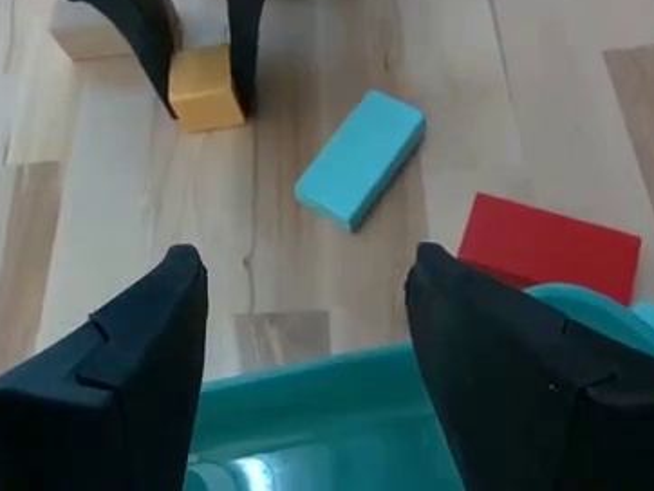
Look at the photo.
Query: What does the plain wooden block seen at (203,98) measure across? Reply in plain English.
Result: The physical width of the plain wooden block seen at (203,98) comes out to 2.9 centimetres.
